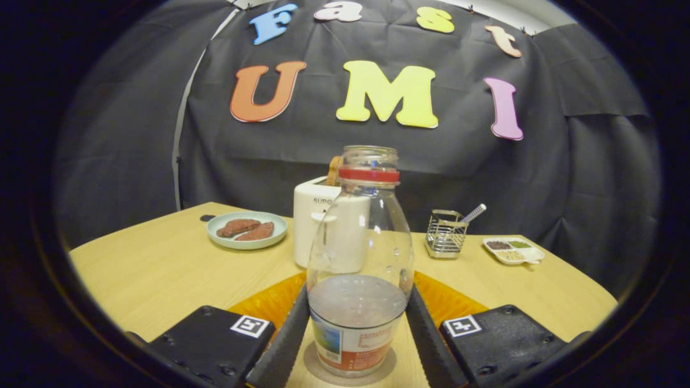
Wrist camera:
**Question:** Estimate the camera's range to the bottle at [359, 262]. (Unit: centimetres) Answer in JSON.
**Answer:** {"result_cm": 9}

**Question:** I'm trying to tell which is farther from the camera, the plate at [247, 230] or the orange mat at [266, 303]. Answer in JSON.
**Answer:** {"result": "plate"}

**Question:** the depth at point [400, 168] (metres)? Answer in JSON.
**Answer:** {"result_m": 0.63}

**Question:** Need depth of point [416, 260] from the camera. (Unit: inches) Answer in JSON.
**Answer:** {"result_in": 15}

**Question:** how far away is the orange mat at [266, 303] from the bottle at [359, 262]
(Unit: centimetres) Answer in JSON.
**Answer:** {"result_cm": 6}

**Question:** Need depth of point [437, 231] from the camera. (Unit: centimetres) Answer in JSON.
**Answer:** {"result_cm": 41}

